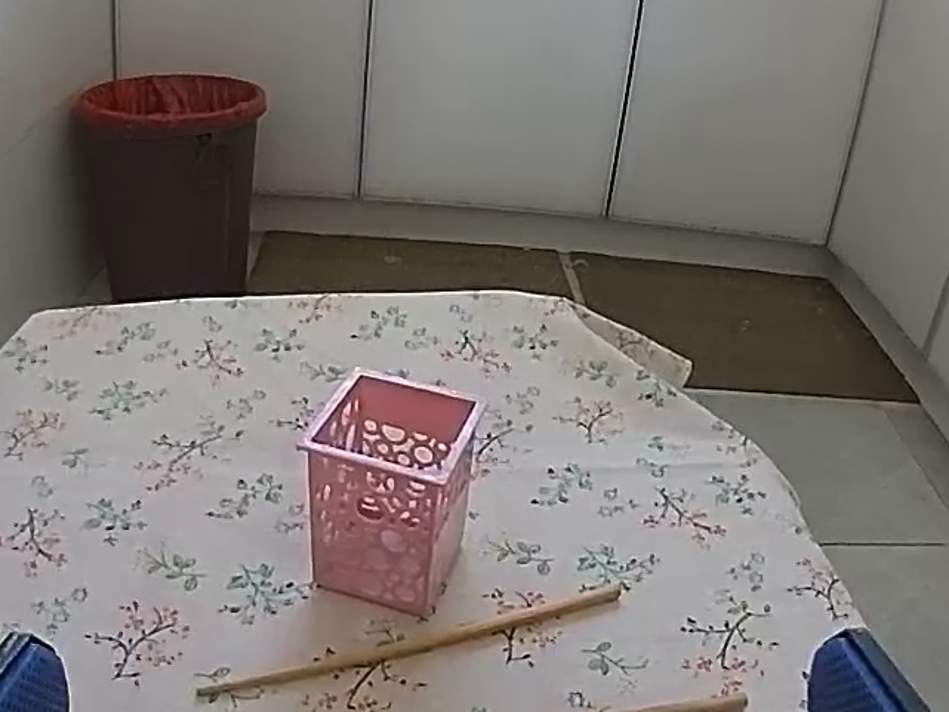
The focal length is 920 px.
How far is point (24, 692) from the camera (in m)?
0.10
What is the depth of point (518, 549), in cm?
53.8
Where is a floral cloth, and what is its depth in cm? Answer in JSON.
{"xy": [89, 459], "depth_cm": 57.2}
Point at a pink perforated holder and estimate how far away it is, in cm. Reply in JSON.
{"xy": [393, 492], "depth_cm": 44.5}
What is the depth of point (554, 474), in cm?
60.4
